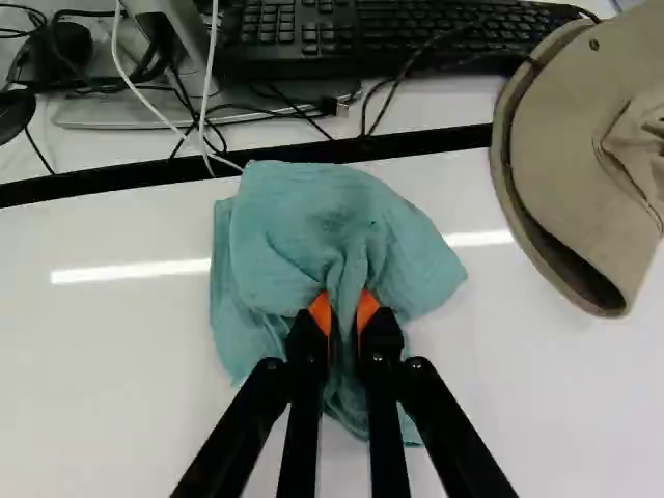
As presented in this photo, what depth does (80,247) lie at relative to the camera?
0.748 feet

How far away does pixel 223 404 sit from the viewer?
191 millimetres

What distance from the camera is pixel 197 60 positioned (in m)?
0.223

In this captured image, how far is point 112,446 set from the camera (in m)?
0.182

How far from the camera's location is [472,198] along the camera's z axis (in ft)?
0.790

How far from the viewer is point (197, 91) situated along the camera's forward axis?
9.68 inches

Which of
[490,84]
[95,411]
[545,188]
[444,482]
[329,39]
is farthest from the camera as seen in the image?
[490,84]

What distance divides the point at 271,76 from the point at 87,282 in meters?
0.264

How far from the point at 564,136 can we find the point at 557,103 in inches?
1.47

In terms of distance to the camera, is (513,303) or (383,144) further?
(383,144)

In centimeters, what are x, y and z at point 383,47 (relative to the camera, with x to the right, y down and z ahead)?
(4.3, -21.6, 24.8)

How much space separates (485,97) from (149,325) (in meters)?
0.404

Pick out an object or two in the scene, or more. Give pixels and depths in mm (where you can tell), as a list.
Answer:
- crumpled blue-green cloth towel (311, 224)
- black keyboard (416, 36): 254 mm
- tan fabric hat (571, 156): 232 mm

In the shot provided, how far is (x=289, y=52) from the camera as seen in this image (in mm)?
244

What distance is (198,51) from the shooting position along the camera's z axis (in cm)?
21.8

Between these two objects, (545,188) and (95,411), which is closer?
(95,411)

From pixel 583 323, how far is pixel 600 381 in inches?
1.83

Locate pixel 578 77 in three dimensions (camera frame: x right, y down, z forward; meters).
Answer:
(0.241, -0.185, 0.241)
